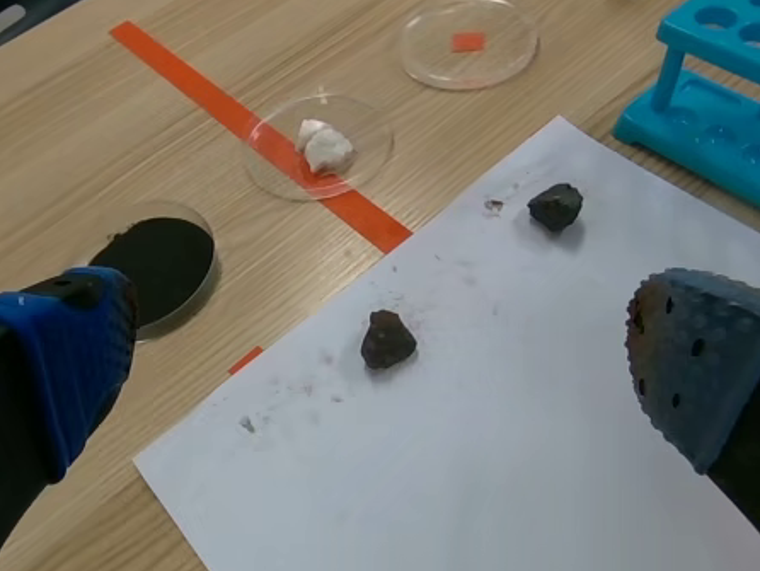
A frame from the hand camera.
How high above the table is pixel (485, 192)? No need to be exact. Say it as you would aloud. Zero millimetres
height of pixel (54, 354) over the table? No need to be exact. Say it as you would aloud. Two hundred eight millimetres
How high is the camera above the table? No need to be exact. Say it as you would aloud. Two hundred eighty millimetres
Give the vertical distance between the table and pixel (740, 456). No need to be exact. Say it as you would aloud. One hundred eighty-five millimetres
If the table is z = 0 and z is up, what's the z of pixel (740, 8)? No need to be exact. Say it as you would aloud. Seventy-three millimetres
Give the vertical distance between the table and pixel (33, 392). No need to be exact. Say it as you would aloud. Two hundred seven millimetres
